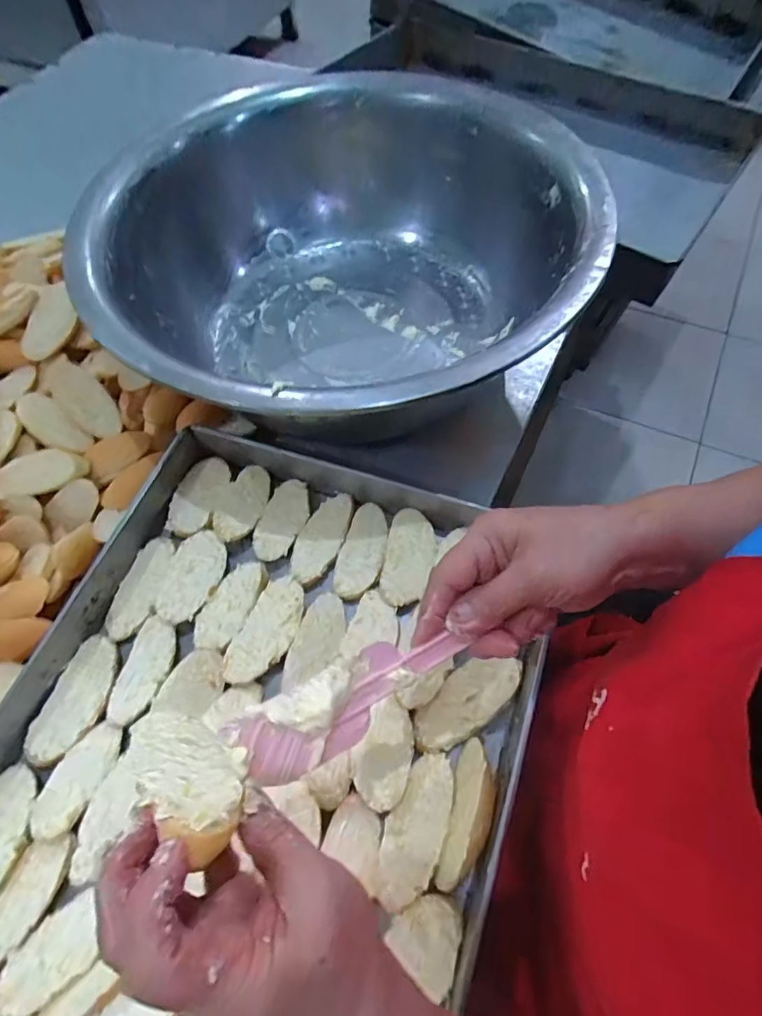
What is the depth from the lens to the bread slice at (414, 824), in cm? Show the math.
Edge pixels: (429, 754), (398, 913)
Actual size across the view ≈ 11.0 cm
Apparent size = √((429 - 398)² + (913 - 754)²) = 162 px
Focal length ≈ 500 px
Distance = focal length · actual size / apparent size = 500 · 11.0 / 162 = 34.0 cm
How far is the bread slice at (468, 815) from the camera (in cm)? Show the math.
Edge pixels: (479, 739), (450, 893)
Actual size across the view ≈ 10.6 cm
Apparent size = √((479 - 450)² + (893 - 739)²) = 157 px
Distance = focal length · actual size / apparent size = 500 · 10.6 / 157 = 33.8 cm
